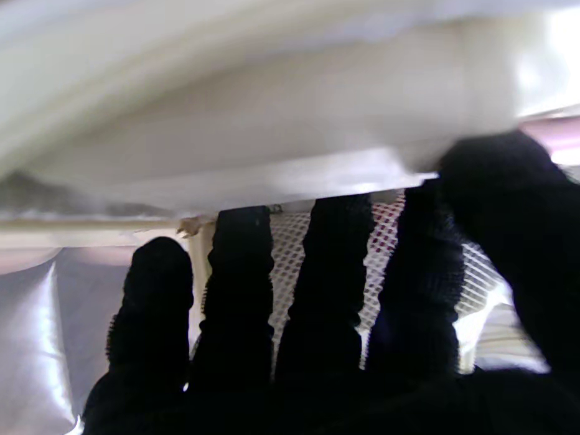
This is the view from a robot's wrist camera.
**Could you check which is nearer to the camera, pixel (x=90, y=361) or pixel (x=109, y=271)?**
Pixel (x=90, y=361) sits closer.

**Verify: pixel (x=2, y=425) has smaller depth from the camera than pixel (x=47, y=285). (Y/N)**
Y

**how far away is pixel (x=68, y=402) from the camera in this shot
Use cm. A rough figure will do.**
The depth is 41 centimetres.

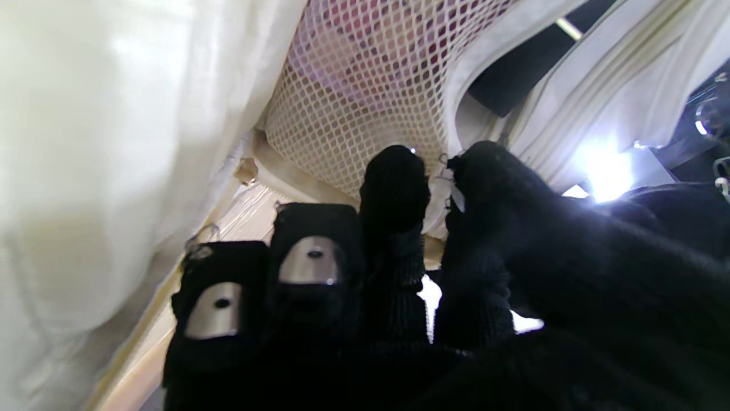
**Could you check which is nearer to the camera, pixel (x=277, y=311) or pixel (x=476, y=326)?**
Pixel (x=277, y=311) sits closer.

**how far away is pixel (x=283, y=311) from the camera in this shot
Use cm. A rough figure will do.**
The depth is 7 centimetres.

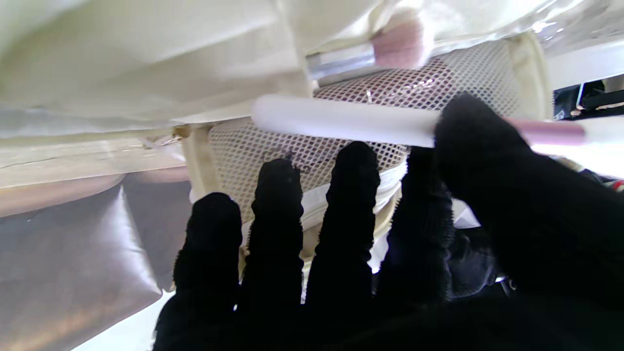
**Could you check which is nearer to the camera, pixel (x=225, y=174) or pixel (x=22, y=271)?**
Pixel (x=225, y=174) sits closer.

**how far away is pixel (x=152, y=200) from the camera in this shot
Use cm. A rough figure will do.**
The depth is 51 centimetres.

